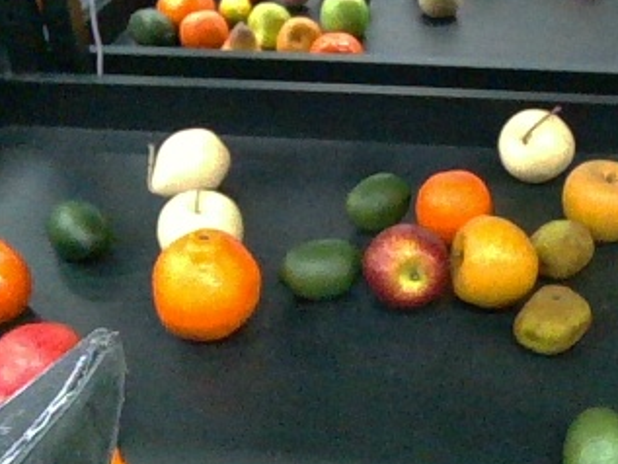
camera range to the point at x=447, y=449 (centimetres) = 60.4
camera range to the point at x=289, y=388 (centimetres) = 66.8
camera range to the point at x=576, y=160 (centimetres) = 96.7
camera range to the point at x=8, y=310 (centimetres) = 73.7
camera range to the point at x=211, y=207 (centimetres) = 78.7
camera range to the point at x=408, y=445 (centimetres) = 60.9
